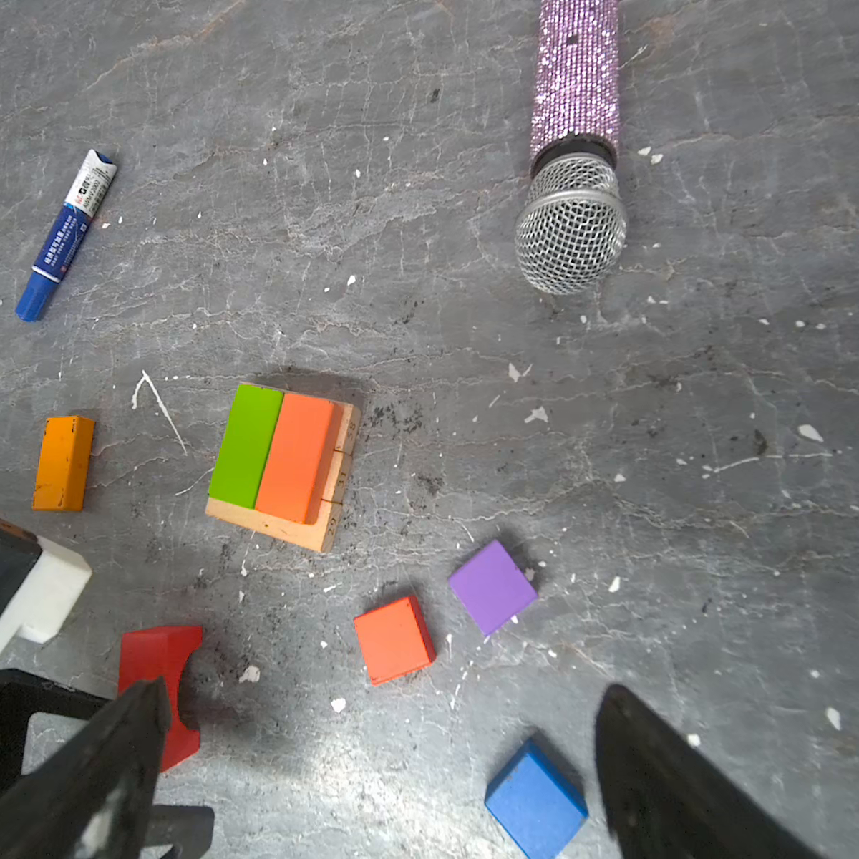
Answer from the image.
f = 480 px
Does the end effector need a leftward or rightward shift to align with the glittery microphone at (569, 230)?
Right.
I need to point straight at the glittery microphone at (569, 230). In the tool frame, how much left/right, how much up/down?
Right: 8.5 cm, up: 6.6 cm.
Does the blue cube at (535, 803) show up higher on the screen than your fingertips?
No.
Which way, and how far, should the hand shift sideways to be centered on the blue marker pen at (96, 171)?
Left: 20.7 cm.
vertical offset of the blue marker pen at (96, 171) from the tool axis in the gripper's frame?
Up: 8.8 cm.
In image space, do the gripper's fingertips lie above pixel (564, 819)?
Yes.
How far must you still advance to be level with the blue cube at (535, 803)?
4.8 cm.
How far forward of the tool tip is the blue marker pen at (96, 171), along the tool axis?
34.4 cm.
